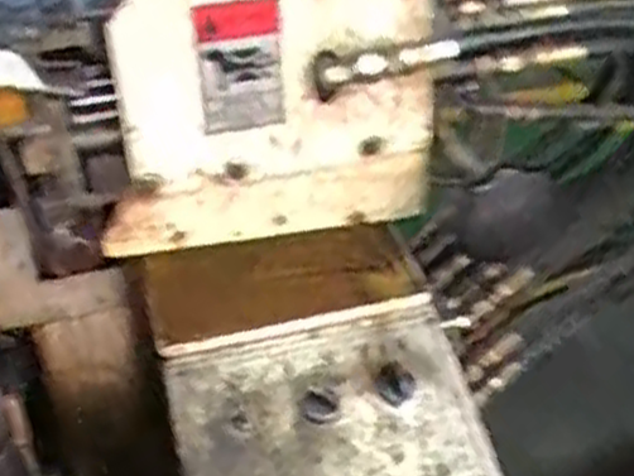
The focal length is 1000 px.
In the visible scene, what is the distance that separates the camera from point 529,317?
91.0 cm

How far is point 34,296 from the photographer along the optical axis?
37.80 inches

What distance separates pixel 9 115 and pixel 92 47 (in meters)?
0.071

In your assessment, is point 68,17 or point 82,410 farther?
point 82,410

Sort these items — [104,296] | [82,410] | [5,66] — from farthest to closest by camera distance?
[82,410] → [104,296] → [5,66]

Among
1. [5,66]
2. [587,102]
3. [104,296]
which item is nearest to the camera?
[5,66]

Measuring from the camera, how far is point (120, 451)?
46.83 inches

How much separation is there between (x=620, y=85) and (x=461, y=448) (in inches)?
11.91

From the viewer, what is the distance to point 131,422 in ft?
3.828

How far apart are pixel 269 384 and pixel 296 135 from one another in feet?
0.758

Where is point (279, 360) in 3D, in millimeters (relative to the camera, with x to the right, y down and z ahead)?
(-30, 99, 809)

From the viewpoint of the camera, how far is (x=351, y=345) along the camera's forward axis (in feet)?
2.703

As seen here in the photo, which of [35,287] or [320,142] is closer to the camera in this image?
[320,142]

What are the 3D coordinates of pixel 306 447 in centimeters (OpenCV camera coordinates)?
(-0.8, 16.0, 76.3)

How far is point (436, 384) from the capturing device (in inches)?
31.62

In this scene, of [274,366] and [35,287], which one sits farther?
[35,287]

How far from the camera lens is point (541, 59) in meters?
0.712

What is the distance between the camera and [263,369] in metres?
0.803

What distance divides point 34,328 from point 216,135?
1.413 feet

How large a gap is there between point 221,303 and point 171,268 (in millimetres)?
70

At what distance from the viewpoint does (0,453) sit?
2.371ft

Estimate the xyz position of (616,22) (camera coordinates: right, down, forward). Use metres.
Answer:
(0.213, -0.153, 0.721)

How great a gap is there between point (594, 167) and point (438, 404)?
22.8 centimetres
